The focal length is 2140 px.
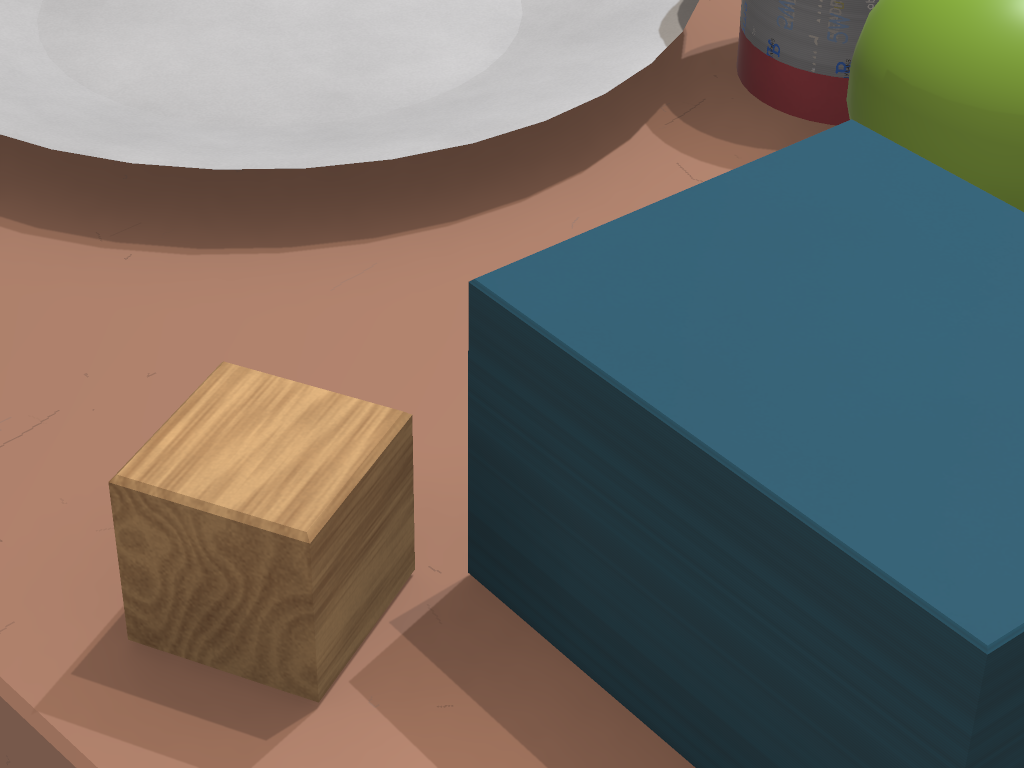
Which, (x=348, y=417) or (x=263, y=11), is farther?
(x=263, y=11)

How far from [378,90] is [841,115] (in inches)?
5.10

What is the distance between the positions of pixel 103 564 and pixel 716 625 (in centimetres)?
13.8

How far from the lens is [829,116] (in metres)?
0.595

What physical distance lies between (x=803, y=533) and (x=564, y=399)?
0.198 feet

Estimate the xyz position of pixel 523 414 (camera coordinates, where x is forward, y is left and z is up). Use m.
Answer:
(0.400, -0.002, -0.006)

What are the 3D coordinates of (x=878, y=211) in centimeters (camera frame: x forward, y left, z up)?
(41.9, -7.2, 3.4)

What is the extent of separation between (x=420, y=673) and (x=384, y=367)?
103 mm

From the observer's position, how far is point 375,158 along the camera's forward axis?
21.07 inches

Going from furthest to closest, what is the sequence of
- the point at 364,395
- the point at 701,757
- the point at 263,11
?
the point at 263,11
the point at 364,395
the point at 701,757

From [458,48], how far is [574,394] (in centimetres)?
25.9

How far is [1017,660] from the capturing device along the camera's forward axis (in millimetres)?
326

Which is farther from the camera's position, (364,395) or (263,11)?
(263,11)

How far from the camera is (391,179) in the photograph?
1.867 ft

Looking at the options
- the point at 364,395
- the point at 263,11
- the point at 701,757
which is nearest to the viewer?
the point at 701,757

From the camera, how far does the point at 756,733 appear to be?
1.235ft

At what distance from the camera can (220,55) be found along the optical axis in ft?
2.021

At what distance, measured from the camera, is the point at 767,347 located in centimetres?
38.1

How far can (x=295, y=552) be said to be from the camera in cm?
38.8

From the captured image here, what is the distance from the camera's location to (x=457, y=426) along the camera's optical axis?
482mm

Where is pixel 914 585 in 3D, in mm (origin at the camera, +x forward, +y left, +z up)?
(330, -62, -31)

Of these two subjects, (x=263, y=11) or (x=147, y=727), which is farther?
(x=263, y=11)
